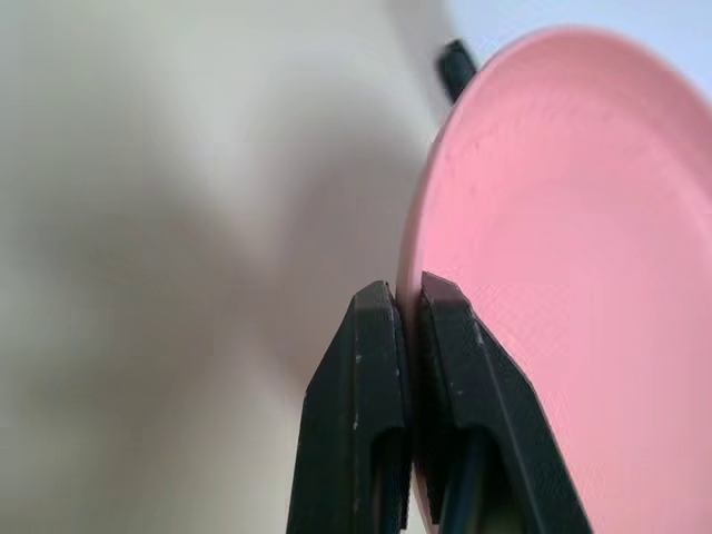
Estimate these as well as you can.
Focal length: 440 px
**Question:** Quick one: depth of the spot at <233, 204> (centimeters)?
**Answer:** 19.0

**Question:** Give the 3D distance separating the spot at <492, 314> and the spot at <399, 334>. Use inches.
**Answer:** 2.6

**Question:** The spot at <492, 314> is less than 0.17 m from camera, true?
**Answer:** yes

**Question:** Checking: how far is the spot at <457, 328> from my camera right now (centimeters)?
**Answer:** 7.1

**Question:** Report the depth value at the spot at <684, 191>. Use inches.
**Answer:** 7.2

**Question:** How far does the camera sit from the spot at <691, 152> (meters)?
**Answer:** 0.178

